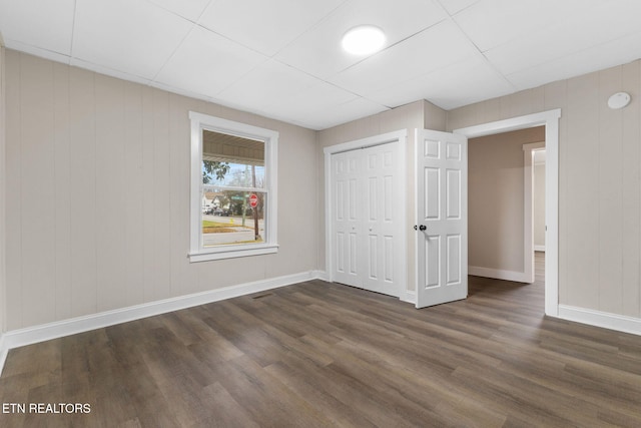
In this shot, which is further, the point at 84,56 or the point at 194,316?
the point at 194,316

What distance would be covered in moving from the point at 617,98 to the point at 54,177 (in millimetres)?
5414

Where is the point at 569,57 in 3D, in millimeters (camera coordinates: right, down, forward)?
(2290, -1438, 2582)

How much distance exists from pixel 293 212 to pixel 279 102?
175 centimetres

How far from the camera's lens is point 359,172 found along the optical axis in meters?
4.39

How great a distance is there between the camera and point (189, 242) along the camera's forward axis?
350 cm

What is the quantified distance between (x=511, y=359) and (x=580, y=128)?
8.13ft

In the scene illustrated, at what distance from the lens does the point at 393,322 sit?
300cm

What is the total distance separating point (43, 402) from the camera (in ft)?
5.70

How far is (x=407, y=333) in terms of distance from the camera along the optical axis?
107 inches

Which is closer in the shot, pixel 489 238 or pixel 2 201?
pixel 2 201

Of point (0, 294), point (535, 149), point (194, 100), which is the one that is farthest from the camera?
point (535, 149)

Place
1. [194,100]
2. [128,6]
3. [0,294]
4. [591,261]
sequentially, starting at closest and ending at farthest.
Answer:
1. [128,6]
2. [0,294]
3. [591,261]
4. [194,100]

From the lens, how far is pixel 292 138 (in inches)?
184

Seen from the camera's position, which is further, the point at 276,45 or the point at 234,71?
the point at 234,71

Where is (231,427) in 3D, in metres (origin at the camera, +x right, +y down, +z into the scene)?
(-0.48, 1.17, 1.53)

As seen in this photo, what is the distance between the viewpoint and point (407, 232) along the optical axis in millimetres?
3738

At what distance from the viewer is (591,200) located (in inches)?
113

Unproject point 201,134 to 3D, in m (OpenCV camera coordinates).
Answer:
(-1.54, -1.03, 3.64)

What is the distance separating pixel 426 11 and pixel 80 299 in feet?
12.8

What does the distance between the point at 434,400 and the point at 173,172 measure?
339 centimetres

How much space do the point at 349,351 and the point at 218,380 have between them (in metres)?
1.03

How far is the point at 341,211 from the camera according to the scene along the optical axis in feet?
15.4
